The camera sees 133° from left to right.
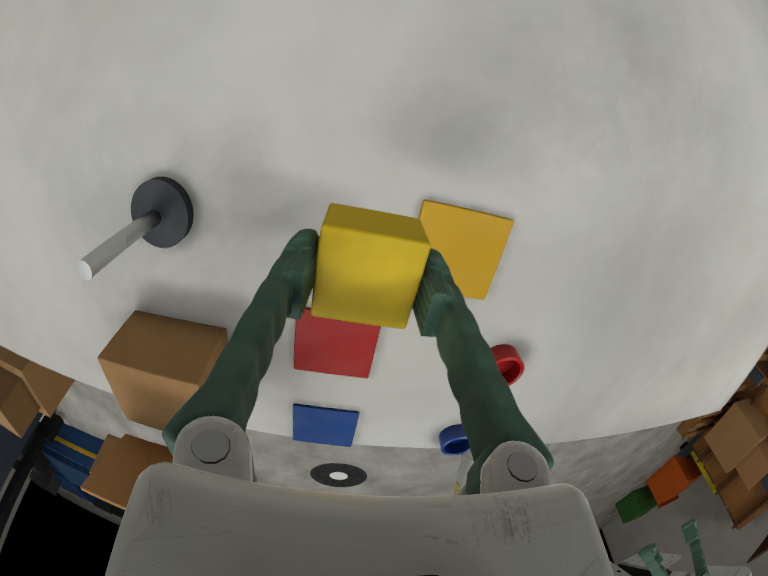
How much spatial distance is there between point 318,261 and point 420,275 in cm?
4.8

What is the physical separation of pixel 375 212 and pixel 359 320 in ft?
0.183

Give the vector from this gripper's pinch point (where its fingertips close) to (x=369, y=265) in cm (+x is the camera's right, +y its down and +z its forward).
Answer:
(0.3, 0.1, -2.7)

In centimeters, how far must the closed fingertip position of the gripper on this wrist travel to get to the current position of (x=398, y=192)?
12.5

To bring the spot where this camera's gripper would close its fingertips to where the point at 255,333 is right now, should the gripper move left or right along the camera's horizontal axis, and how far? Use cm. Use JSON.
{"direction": "left", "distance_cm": 3.2}

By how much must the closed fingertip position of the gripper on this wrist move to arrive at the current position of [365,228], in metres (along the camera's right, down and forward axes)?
(0.001, -0.015, -0.032)

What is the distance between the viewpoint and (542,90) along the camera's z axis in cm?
22.9

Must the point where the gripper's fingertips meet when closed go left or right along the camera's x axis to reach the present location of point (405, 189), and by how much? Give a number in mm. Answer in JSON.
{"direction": "right", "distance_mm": 28}

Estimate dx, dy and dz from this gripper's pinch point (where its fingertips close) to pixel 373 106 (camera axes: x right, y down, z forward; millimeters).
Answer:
(1, -134, 61)

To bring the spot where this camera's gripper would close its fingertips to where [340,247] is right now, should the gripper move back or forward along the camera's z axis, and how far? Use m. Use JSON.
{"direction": "back", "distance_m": 0.032}

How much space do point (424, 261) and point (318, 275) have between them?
0.162 feet

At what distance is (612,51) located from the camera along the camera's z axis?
20.2 cm

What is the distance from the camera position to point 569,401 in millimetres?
453

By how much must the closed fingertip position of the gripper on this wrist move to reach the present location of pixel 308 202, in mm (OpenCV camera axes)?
(-56, -64, 100)

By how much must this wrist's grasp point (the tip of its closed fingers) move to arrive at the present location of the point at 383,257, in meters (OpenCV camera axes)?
(0.009, -0.003, -0.028)

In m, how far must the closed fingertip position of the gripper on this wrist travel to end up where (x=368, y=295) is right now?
0.023

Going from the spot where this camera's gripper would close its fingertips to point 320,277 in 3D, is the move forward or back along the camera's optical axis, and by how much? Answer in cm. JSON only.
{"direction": "back", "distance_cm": 2.4}

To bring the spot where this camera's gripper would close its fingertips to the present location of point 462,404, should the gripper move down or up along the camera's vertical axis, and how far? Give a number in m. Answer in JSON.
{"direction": "down", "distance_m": 0.053}

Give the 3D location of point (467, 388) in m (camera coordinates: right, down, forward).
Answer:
(0.030, 0.036, 0.111)

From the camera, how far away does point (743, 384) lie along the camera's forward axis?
1.831 meters
